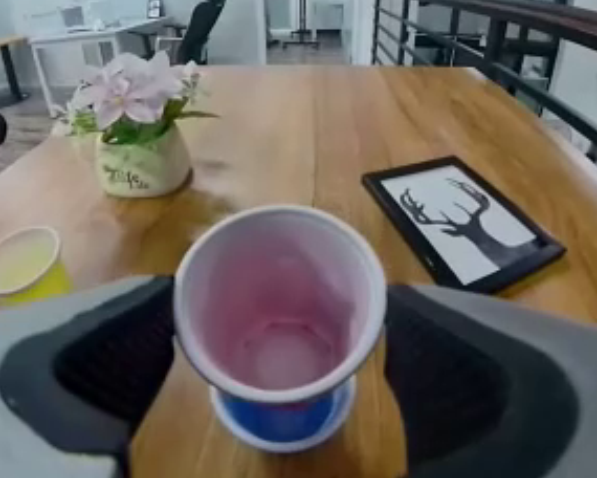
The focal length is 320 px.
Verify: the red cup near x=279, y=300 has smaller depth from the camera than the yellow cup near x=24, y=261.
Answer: Yes
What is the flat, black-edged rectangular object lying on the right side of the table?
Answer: A framed deer picture
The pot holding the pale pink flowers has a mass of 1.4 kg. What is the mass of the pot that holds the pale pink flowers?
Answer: 1.4 kg
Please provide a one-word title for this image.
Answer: Stacking
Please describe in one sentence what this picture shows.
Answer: A gripper holds a pink cup above a blue cup on a wooden table, with a yellow cup, a potted flower arrangement and a framed picture of a deer nearby.
